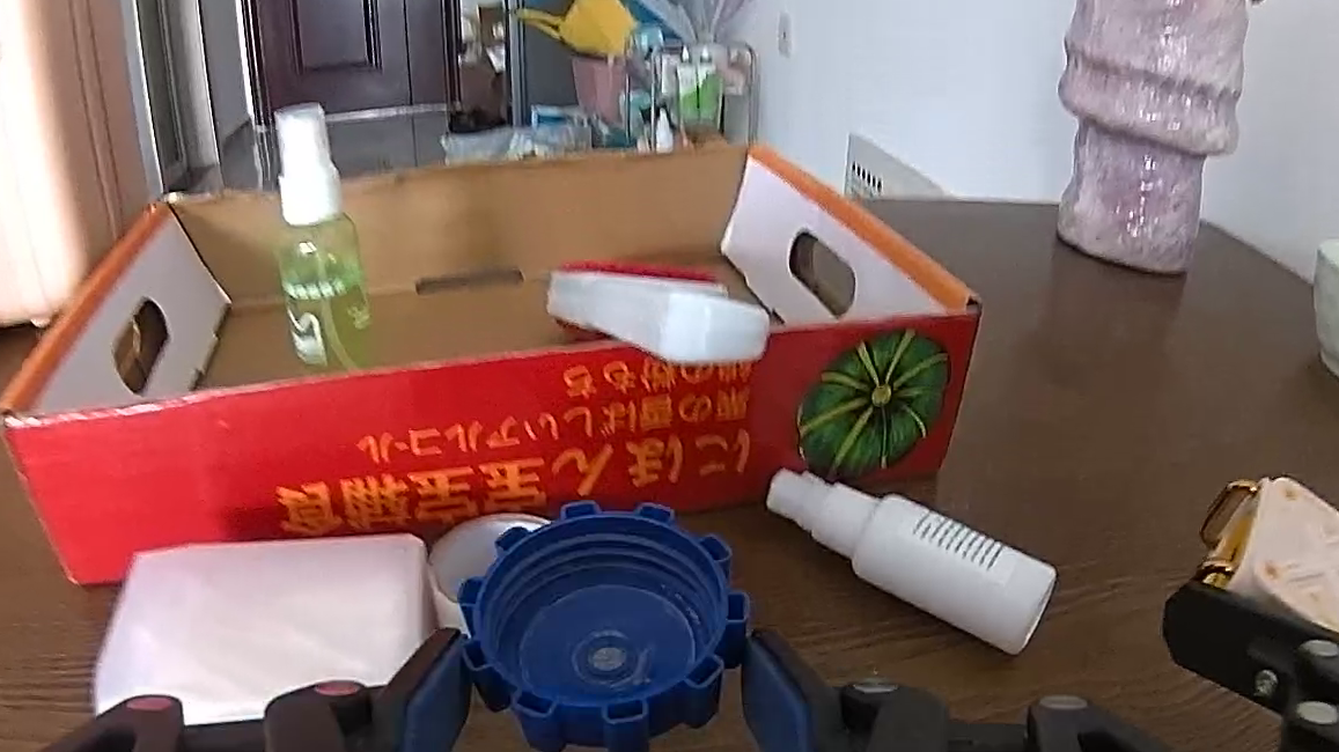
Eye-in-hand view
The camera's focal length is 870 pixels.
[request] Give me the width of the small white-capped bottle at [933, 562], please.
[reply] 28 mm
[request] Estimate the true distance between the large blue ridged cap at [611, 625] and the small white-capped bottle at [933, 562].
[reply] 128 mm
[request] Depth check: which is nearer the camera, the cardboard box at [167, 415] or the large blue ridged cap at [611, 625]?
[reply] the large blue ridged cap
